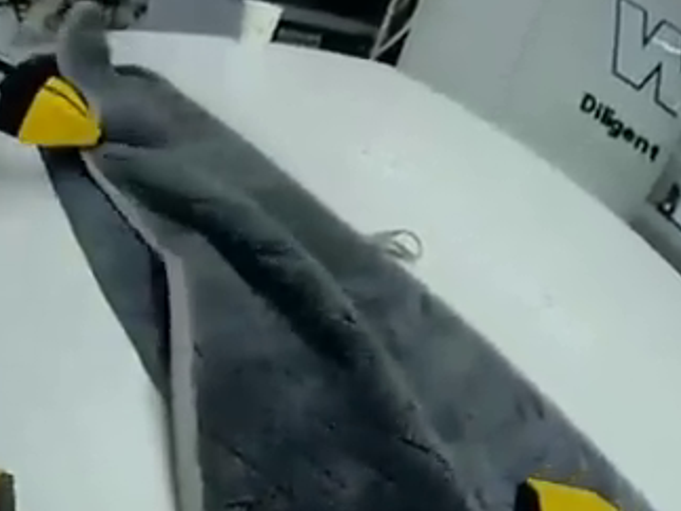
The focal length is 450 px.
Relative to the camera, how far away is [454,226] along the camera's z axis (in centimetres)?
38.4

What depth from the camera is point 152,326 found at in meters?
0.175

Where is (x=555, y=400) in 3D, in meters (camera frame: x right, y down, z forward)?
(0.138, 0.086, 0.247)

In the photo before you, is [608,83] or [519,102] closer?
[608,83]

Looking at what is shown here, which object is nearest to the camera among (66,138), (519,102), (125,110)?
(66,138)

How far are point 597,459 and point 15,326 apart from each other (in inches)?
12.25

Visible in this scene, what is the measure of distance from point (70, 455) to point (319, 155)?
330mm

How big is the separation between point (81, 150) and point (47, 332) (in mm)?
156

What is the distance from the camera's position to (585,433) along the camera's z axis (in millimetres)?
231

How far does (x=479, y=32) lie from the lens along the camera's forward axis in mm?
2421

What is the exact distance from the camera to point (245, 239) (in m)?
0.228

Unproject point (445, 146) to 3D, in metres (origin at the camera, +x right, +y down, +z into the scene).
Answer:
(0.149, -0.149, 0.598)

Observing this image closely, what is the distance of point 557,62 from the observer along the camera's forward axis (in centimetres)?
221.3

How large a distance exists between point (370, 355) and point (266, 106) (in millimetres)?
356

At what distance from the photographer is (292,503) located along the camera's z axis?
0.137 metres

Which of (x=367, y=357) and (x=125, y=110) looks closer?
(x=367, y=357)

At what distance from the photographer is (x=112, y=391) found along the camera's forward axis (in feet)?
0.480

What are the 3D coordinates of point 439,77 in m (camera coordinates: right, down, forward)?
(0.669, -1.128, 2.667)

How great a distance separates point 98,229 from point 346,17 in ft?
8.769

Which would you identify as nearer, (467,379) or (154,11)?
(467,379)

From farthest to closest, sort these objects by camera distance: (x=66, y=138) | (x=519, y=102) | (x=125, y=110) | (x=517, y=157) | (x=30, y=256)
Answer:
(x=519, y=102) > (x=517, y=157) > (x=125, y=110) > (x=66, y=138) > (x=30, y=256)

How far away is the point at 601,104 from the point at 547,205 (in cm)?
211.4

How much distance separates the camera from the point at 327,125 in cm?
48.2
